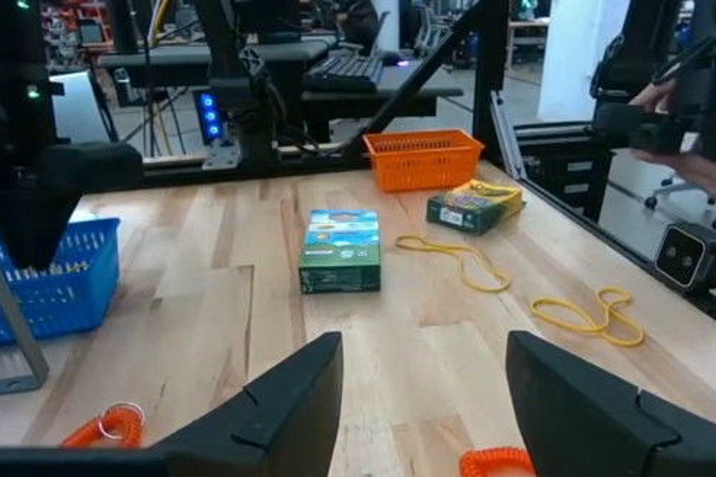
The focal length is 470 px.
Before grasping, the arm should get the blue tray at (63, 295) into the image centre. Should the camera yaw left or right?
left
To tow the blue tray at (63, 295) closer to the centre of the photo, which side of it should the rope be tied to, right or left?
right
